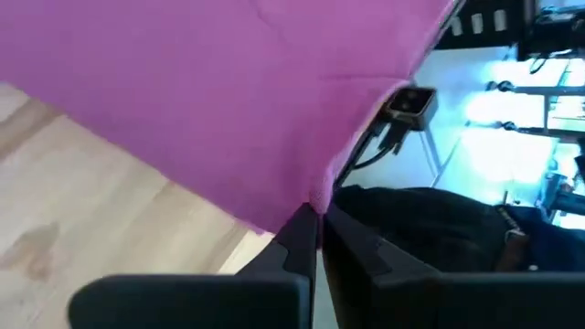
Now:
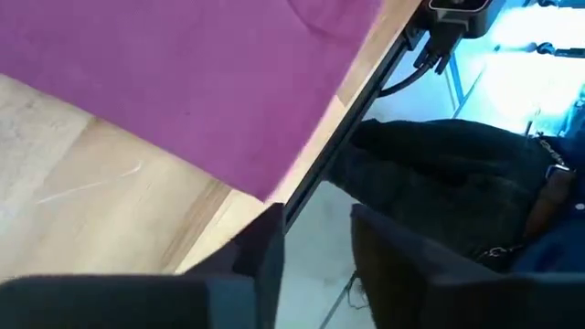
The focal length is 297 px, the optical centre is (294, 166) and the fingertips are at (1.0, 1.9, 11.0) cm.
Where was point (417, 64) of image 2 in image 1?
[380, 147]
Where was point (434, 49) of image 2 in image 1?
[392, 137]
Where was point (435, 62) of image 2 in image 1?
[393, 146]
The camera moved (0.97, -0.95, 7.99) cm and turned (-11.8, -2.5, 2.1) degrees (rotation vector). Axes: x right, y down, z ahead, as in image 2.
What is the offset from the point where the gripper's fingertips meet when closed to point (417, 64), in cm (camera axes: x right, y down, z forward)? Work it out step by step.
Same point in image 1: (380, 147)
Lens distortion: small
Corrected for the turn = (380, 147) rotated by (11.8, 2.5, -2.1) degrees = (396, 80)
Disparity in x = 396 - 417 = -21 px
Pixels from centre = 396 - 294 = 102 px
Depth = (focal length * move right - pixels from centre * move ahead) / disparity = (297 * 0.97 - 102 * 7.99) / (-21) = (288.09 - 814.98) / (-21) = -526.89 / (-21) = 25.1 cm
Right of the camera = (x - centre x) * depth / focal length = (417 - 294) * 25.1 / 297 = 10.4 cm
Down from the camera = (y - centre y) * depth / focal length = (64 - 166) * 25.1 / 297 = -8.6 cm
Offset = (right, down, depth) - fingertips = (10.4, -8.6, 25.1) - (1.0, 1.9, 11.0) = (9.4, -10.5, 14.1) cm
Between the fingers? no
